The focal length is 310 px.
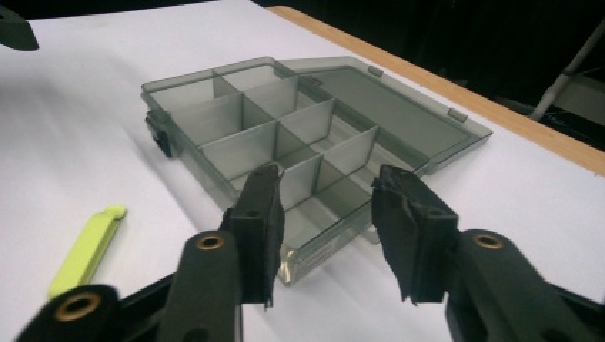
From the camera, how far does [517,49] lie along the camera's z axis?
1.688 meters

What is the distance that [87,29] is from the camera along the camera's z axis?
1.355 ft

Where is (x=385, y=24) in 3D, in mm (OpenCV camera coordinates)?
(387, -673, 1408)

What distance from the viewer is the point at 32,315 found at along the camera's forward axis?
15.7 centimetres

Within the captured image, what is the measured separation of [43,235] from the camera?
0.189m

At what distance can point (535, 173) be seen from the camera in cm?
28.9

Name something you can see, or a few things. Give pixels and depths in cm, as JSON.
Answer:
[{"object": "bar", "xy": [86, 250], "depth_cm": 17.4}]

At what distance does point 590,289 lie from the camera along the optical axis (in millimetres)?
204

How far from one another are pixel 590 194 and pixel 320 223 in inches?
9.97

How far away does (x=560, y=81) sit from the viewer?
127.9 cm

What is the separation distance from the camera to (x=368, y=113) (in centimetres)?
33.0

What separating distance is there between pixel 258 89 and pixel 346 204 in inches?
5.17

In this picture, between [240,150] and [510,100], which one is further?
[510,100]

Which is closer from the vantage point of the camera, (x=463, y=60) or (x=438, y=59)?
(x=438, y=59)

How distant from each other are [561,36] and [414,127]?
1.836m

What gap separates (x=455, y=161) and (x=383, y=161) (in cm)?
8.3

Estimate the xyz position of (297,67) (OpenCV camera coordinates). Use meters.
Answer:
(-0.004, -0.124, 0.366)

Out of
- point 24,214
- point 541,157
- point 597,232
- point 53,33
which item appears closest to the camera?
point 24,214
